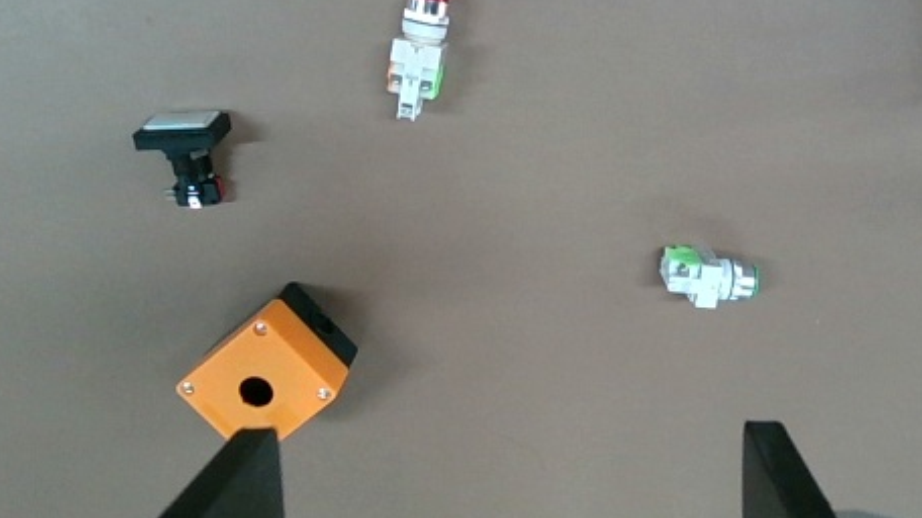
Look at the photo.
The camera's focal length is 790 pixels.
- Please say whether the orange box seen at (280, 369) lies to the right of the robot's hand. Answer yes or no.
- No.
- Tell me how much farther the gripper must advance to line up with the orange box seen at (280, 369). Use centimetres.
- 31.6 centimeters.
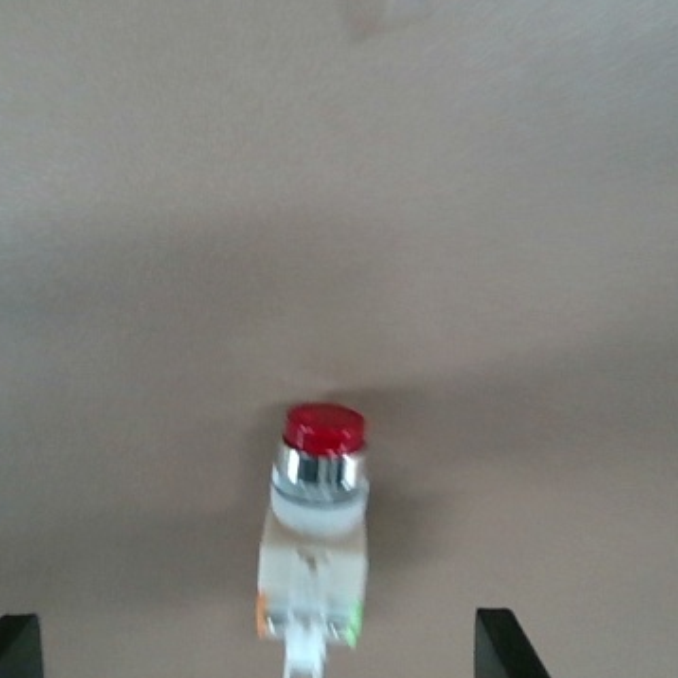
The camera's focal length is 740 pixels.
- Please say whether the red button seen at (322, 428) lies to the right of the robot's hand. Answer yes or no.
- Yes.
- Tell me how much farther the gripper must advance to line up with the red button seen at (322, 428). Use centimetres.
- 5.7 centimeters.
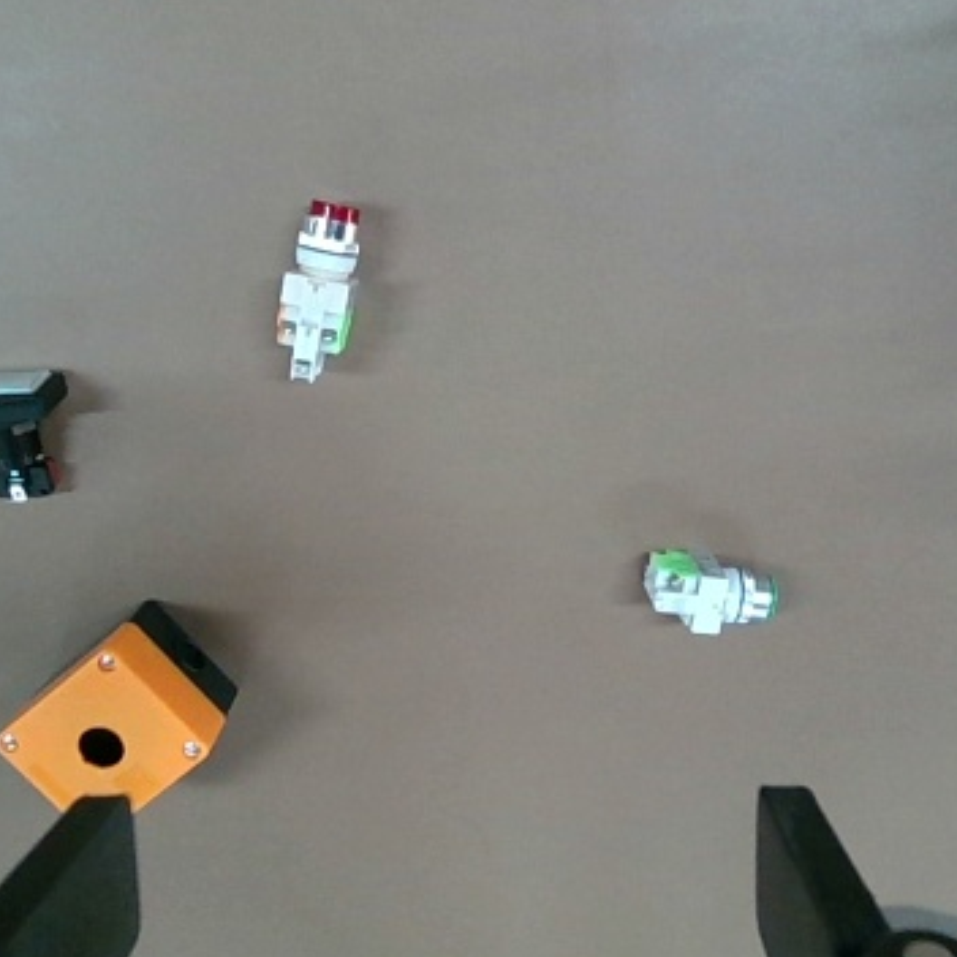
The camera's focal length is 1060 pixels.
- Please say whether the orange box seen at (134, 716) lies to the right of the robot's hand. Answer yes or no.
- No.
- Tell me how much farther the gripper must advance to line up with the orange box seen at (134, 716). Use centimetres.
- 31.6 centimeters.
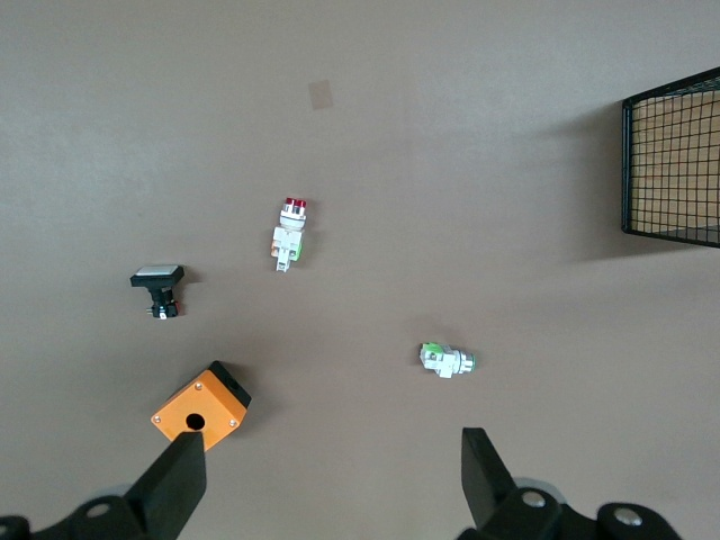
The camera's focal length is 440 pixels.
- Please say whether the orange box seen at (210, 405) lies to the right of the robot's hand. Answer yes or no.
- No.
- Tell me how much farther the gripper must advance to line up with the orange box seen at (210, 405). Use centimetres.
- 31.5 centimeters.
